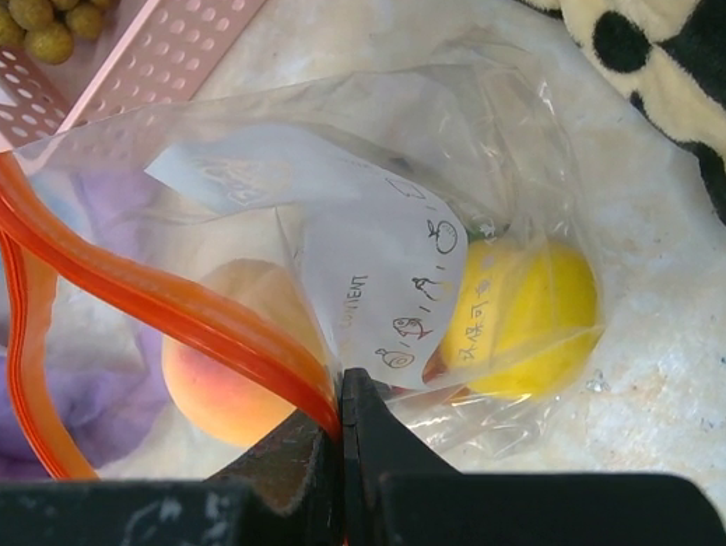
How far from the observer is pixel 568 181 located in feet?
0.97

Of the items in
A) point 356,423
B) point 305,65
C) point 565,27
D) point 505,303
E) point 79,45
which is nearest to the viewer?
point 356,423

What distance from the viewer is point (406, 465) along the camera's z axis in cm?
7.9

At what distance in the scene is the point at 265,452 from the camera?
0.08m

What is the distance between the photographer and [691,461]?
0.933 feet

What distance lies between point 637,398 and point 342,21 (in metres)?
0.27

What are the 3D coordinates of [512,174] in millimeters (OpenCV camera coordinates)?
(80, -53, 297)

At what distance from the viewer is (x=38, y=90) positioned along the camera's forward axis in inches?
14.65

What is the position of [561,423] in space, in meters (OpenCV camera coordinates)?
(0.111, 0.084, 0.304)

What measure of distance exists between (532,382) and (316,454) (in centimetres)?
19.2

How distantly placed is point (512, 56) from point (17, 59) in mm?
330

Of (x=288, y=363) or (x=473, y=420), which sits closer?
(x=288, y=363)

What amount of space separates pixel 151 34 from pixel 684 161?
0.28 metres

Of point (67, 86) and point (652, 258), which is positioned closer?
point (652, 258)

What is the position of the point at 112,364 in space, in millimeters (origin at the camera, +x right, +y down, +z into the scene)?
(-178, 65, 384)

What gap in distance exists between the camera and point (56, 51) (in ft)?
1.09

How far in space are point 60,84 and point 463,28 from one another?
0.924 ft

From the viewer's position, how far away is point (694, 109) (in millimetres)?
233

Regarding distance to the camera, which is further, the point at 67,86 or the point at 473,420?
the point at 67,86

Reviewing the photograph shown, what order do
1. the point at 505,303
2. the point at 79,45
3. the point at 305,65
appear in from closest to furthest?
the point at 505,303, the point at 305,65, the point at 79,45

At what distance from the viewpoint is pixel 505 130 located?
303 mm

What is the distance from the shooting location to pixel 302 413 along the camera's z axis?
103 mm

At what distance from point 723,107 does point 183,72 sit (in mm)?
281
